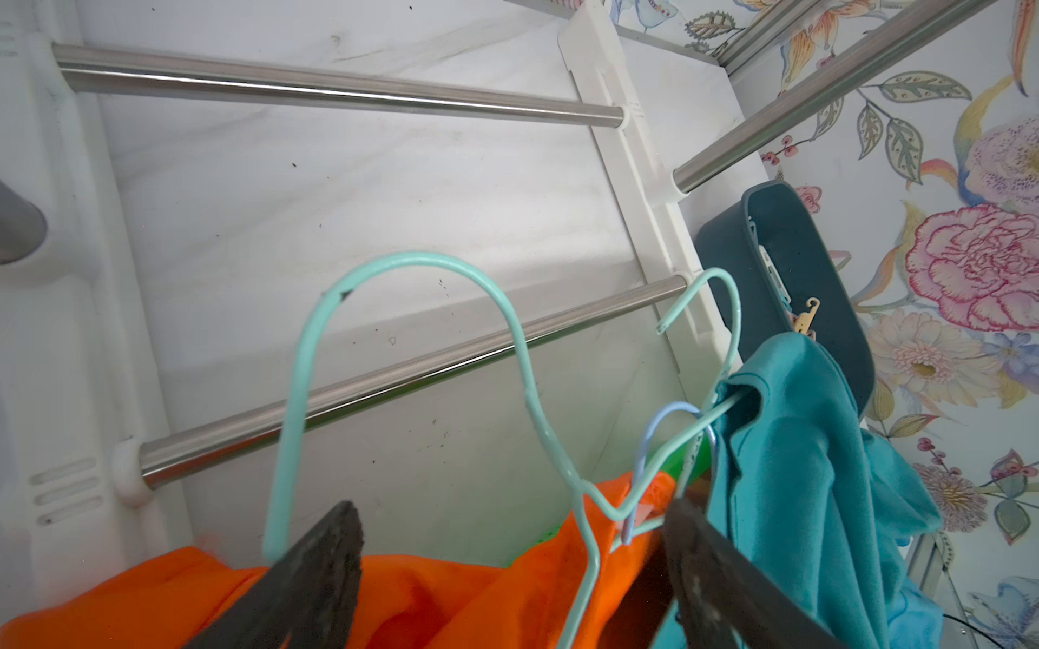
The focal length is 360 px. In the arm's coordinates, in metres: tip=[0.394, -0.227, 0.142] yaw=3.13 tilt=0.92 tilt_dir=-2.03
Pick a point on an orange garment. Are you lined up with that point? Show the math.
Orange garment: at (434, 604)
Spot straight below the gripper: (400, 484)
Gap right in the picture ≈ -0.014 m (measured in the arm's xy plane; from this camera angle, the point appears right of the landing spot)
Gap up in the picture ≈ -0.019 m
Picture right, in the arm's axes = (cos(yaw), sin(yaw)) = (cos(3.13), sin(3.13)) = (-1.000, 0.012)
Picture up, in the arm's axes = (-sin(yaw), cos(yaw)) = (-0.012, -1.000)
Move = gap right × picture right + gap up × picture up = -0.014 × (-1.000, 0.012) + (-0.019) × (-0.012, -1.000) = (0.014, 0.019) m
Target = tip + move = (0.394, -0.227) + (0.014, 0.019) = (0.408, -0.208) m
Distance to move = √(0.014² + 0.019²) = 0.024 m
Lined up (within 0.02 m)? 0.024 ≥ 0.02, so no
